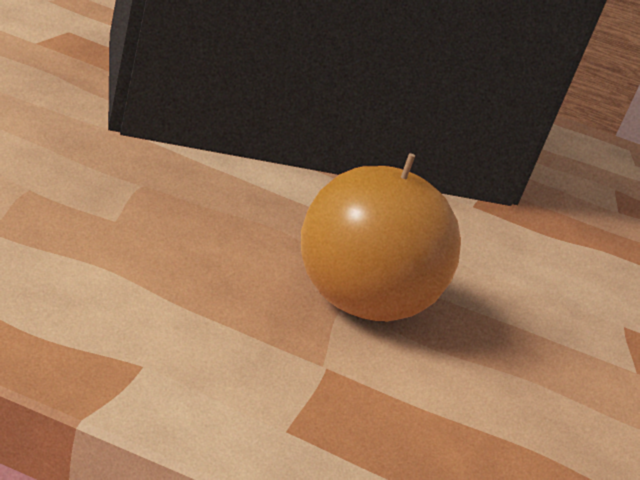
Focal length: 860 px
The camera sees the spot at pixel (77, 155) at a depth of 41.7cm.
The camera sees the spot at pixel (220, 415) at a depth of 27.9cm.
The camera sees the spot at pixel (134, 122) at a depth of 45.1cm.
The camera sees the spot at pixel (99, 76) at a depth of 52.1cm.
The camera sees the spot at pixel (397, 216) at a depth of 32.5cm.
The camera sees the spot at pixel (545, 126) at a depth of 50.4cm.
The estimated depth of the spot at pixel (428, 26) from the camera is 45.8cm.
